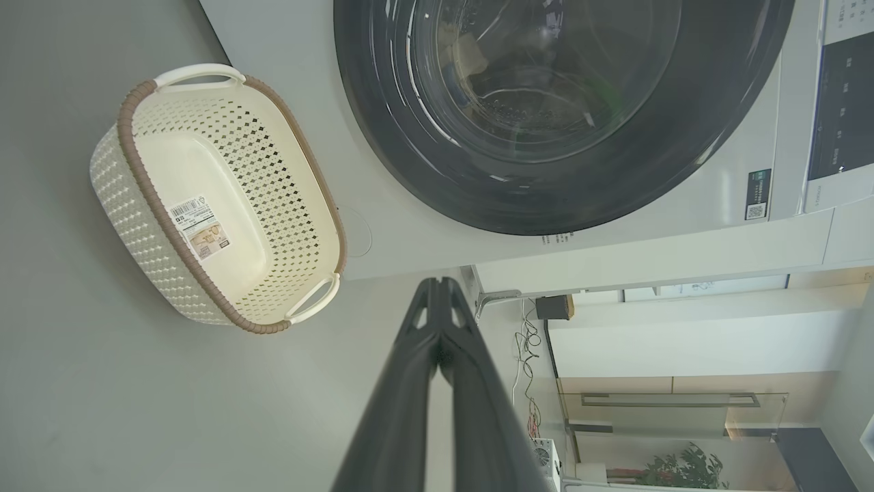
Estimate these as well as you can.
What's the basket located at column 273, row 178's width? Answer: 24.0cm
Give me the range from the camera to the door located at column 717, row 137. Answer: 35.3cm
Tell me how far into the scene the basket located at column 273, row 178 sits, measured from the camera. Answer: 49.6cm
